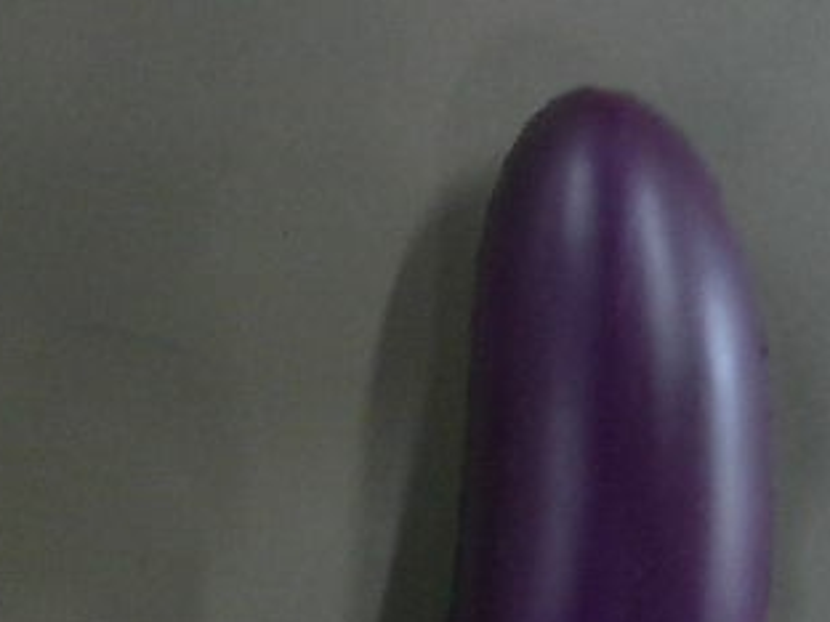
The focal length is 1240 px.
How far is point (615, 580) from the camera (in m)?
0.165
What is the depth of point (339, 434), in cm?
19.2
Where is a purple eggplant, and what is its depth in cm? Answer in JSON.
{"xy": [613, 572], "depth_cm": 16.5}
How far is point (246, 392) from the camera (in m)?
0.190
